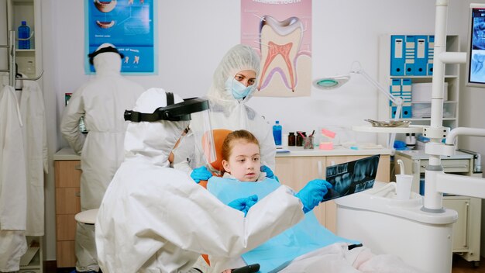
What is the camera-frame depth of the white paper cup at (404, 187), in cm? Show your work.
Edges: (404, 174), (404, 200)
Real span across the line of sight ≈ 11.6 cm
Span in the image = 200 - 174 = 26 px
Focal length ≈ 500 px
Distance from the camera = focal length * real span / span in the image = 500 * 11.6 / 26 = 223.1 cm
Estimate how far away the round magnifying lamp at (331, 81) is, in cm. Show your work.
Edges: (312, 83), (349, 79)
Real span across the line of sight ≈ 29.8 cm
Span in the image = sqrt((349 - 312)^2 + (83 - 79)^2) = 37 px
Distance from the camera = focal length * real span / span in the image = 500 * 29.8 / 37 = 402.7 cm
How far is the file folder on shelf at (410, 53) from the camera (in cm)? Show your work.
Edges: (410, 35), (409, 75)
Real span across the line of sight ≈ 34.6 cm
Span in the image = sqrt((410 - 409)^2 + (75 - 35)^2) = 40 px
Distance from the camera = focal length * real span / span in the image = 500 * 34.6 / 40 = 432.5 cm
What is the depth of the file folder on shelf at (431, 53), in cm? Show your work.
Edges: (431, 35), (430, 75)
Real span across the line of sight ≈ 34.7 cm
Span in the image = sqrt((431 - 430)^2 + (75 - 35)^2) = 40 px
Distance from the camera = focal length * real span / span in the image = 500 * 34.7 / 40 = 433.8 cm
